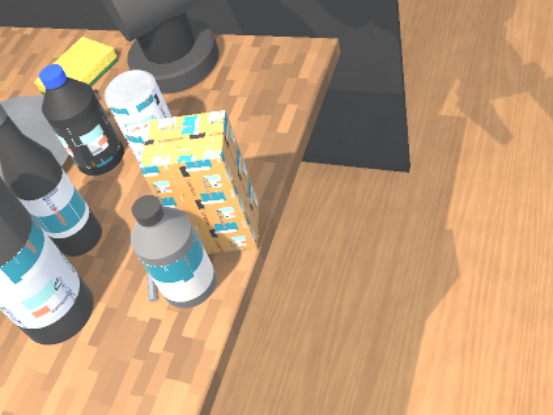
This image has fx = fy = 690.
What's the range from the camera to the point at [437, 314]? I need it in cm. 144
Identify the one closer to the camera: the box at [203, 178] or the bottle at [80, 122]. box
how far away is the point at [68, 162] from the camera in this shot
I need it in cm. 96
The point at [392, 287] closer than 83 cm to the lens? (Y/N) N
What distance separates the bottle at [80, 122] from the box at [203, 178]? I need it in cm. 24
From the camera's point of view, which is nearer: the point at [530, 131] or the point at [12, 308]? point at [12, 308]
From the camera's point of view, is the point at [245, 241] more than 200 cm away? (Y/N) N
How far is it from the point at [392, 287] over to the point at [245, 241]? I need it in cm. 77
